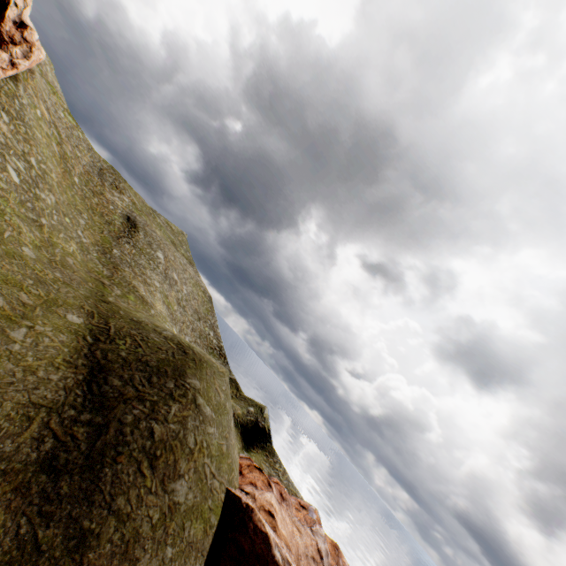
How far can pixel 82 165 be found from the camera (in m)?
43.6

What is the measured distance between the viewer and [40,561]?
1184 cm

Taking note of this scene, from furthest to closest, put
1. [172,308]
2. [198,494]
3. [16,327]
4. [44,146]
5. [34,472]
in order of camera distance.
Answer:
[172,308] > [44,146] > [198,494] > [16,327] > [34,472]

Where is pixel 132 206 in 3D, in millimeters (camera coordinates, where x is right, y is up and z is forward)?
(-28322, 14369, 53156)

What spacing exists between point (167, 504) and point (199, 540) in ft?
12.6

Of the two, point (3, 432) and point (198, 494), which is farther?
point (198, 494)

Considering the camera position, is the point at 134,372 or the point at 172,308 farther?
the point at 172,308

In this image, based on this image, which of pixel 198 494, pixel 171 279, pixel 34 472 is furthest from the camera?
pixel 171 279

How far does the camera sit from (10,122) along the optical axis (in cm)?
2700

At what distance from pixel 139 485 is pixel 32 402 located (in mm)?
7355

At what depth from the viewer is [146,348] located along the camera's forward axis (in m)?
22.7

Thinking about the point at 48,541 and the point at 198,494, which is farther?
the point at 198,494

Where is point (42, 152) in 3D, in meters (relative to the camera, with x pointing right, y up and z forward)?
(-26.22, 14.25, 30.91)

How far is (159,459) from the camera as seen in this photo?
17.6 meters

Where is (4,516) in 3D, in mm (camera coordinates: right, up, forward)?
(-11748, -9880, 11953)

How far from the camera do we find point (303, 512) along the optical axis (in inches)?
1212

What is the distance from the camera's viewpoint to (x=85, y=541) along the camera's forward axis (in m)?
13.1

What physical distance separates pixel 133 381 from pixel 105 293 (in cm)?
1295

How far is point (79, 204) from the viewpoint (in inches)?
1416

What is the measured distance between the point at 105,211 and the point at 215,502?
40.6m

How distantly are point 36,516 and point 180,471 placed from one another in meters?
7.35

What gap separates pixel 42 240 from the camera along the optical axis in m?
25.2

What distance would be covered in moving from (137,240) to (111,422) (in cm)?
3438
